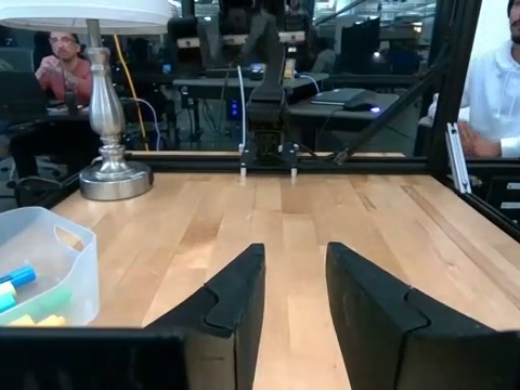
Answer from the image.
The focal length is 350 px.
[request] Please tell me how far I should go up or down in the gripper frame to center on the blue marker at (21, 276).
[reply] 15.1 cm down
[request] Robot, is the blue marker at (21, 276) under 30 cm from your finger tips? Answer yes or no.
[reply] no
